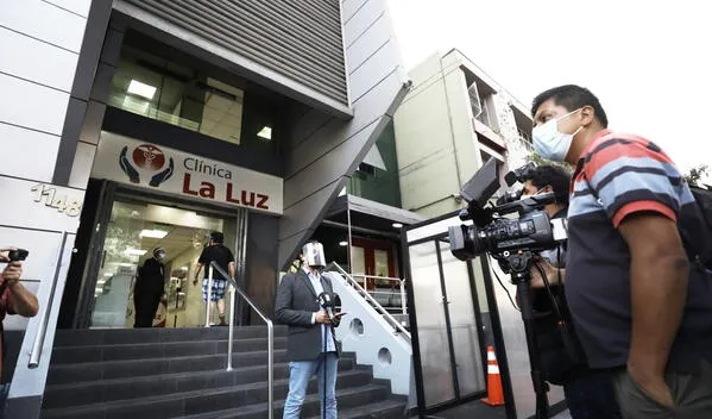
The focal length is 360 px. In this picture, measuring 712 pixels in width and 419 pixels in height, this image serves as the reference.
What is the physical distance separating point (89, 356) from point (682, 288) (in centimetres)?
514

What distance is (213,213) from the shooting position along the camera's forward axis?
755 cm

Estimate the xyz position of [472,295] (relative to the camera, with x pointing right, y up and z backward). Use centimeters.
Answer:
(188, -139, -585)

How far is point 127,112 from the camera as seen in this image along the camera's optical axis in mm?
6837

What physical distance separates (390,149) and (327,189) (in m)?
7.78

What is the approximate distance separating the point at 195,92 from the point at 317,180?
11.8 feet

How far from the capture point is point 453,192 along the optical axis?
12.5 m

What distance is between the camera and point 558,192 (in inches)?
75.6

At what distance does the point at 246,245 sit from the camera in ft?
24.7

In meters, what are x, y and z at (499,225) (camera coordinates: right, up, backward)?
(0.66, -0.07, -1.67)

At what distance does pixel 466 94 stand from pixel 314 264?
11707mm

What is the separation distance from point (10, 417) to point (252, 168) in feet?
20.0

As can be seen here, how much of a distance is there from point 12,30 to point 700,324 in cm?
537

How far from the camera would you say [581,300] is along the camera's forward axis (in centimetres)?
113

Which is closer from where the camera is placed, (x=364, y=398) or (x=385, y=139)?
(x=364, y=398)

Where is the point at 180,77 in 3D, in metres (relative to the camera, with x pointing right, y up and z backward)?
(-3.92, 2.92, -8.04)

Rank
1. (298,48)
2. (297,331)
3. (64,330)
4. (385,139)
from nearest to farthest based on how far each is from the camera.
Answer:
(297,331) < (64,330) < (298,48) < (385,139)

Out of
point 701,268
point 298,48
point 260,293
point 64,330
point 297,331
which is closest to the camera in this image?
point 701,268

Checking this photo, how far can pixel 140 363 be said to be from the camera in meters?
4.09

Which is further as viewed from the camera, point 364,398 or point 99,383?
point 364,398

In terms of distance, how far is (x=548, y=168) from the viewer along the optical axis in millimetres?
2001

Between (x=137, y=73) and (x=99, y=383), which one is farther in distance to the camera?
(x=137, y=73)

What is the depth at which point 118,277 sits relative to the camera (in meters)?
6.46
